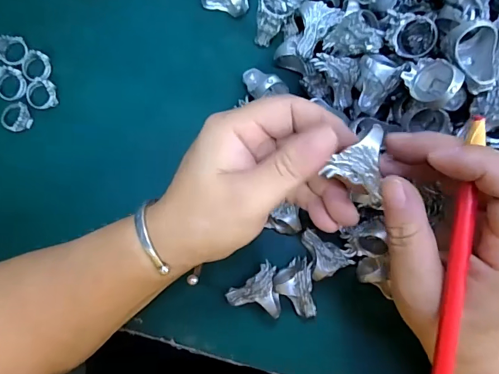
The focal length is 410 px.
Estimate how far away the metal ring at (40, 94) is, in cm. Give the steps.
Opposite edges: (25, 94), (57, 94)
Actual size ≈ 2.3 cm
Size in the image = 57 - 25 = 32 px
Depth = focal length × actual size / size in the image = 410 × 2.3 / 32 = 29.5 cm
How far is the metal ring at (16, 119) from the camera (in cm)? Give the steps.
Opposite edges: (0, 120), (33, 120)
Actual size ≈ 2.5 cm
Size in the image = 33 - 0 = 33 px
Depth = focal length × actual size / size in the image = 410 × 2.5 / 33 = 31.1 cm
